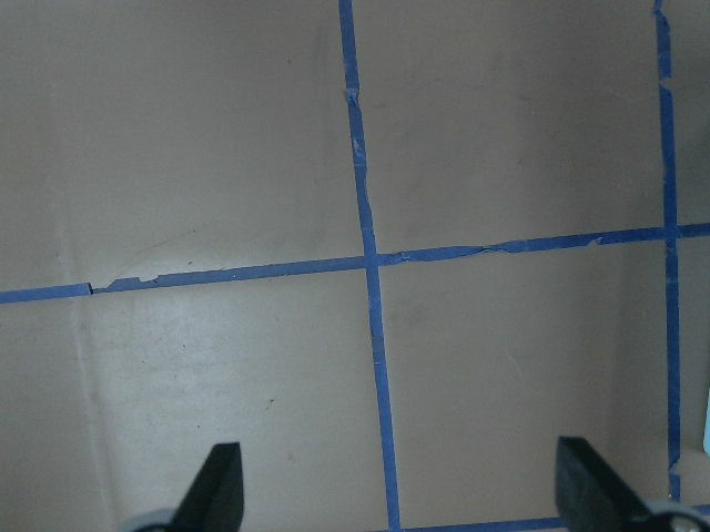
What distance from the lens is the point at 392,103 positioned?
0.398 m

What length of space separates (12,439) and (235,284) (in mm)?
243

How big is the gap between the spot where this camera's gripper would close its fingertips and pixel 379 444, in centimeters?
29.1

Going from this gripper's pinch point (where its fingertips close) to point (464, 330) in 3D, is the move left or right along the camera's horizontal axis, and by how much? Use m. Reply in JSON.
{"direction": "right", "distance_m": 0.073}

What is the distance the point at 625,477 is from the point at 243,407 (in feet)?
1.078

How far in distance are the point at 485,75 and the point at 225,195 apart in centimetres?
22.3

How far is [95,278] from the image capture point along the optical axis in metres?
0.422

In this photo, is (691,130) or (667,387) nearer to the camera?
(691,130)

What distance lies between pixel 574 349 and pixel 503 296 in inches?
2.91

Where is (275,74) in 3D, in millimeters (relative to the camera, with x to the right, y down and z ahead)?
(-67, -145, 397)

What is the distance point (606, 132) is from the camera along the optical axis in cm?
39.6

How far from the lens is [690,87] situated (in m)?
0.390

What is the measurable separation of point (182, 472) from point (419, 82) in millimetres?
381

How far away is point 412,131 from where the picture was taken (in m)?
0.400

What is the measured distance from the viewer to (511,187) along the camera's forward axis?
15.89 inches

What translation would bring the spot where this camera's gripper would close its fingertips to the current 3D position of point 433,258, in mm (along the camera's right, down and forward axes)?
(47, -63, 253)

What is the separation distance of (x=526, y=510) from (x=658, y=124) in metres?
0.335

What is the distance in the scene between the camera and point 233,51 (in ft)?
1.297

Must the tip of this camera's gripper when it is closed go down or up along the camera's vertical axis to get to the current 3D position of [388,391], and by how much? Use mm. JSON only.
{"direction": "down", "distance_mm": 48}

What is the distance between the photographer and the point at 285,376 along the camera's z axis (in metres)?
0.429

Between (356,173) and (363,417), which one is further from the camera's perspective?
(363,417)

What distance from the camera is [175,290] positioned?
0.422 m

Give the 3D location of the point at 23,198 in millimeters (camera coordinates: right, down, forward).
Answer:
(-274, -52, 414)

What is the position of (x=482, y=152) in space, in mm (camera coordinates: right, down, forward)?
(94, -86, 401)
